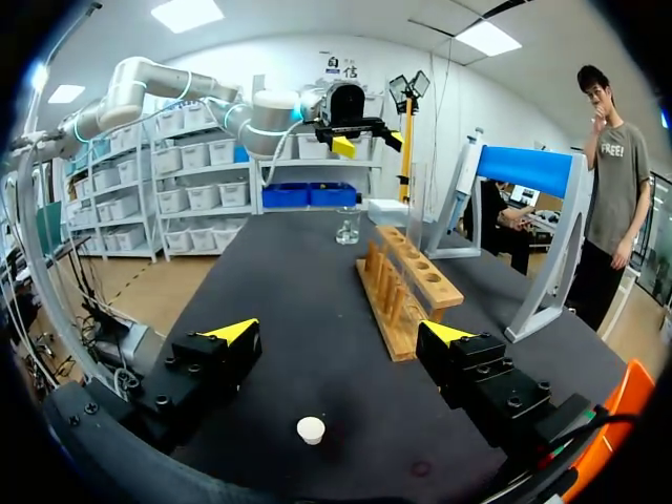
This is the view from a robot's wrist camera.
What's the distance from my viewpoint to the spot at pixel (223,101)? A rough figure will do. Depth: 0.6 m.
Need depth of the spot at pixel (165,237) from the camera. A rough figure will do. Around 1.9 m.
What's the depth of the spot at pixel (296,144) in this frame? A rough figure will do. It's roughly 1.9 m from the lens.
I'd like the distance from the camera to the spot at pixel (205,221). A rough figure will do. 2.1 m, roughly.
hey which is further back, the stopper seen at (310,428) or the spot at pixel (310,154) The spot at pixel (310,154), it's more distant.
